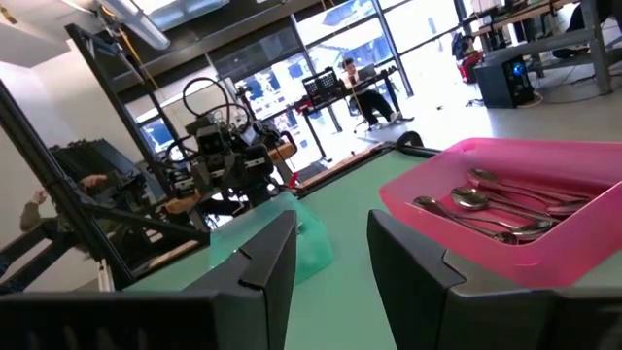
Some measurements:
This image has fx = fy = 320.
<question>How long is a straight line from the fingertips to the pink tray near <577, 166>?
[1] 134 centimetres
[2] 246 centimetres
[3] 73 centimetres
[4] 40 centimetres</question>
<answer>[4]</answer>
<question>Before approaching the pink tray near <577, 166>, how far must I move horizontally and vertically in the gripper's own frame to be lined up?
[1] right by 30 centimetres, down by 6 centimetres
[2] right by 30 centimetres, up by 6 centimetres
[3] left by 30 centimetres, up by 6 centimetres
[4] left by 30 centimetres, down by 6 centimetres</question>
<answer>[1]</answer>
